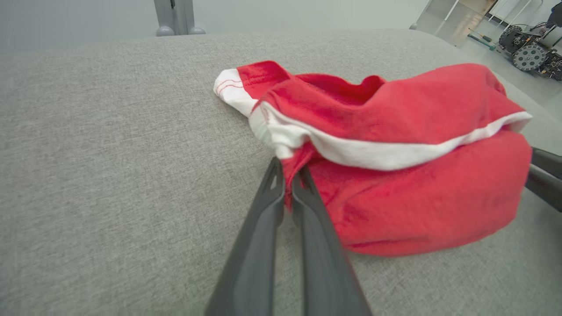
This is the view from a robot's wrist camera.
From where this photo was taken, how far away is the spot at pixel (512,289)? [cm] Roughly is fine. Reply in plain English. 13 centimeters.
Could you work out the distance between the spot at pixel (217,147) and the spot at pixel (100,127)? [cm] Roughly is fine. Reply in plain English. Approximately 8 centimeters.
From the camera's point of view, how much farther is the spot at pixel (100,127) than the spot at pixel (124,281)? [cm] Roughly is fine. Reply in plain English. 4 centimeters.
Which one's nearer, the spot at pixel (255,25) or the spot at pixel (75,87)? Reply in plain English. I'd say the spot at pixel (75,87).
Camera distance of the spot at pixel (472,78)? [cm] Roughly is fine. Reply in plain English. It's about 13 centimeters away.
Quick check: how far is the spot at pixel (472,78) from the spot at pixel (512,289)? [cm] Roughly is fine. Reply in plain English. Roughly 14 centimeters.
